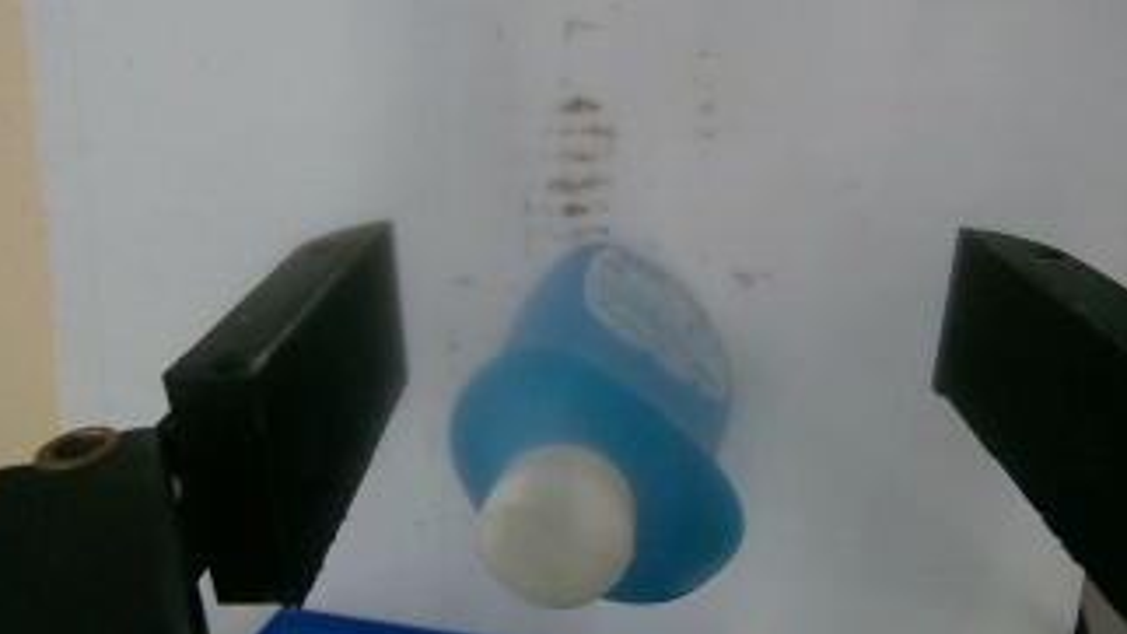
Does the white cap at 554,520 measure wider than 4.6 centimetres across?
No.

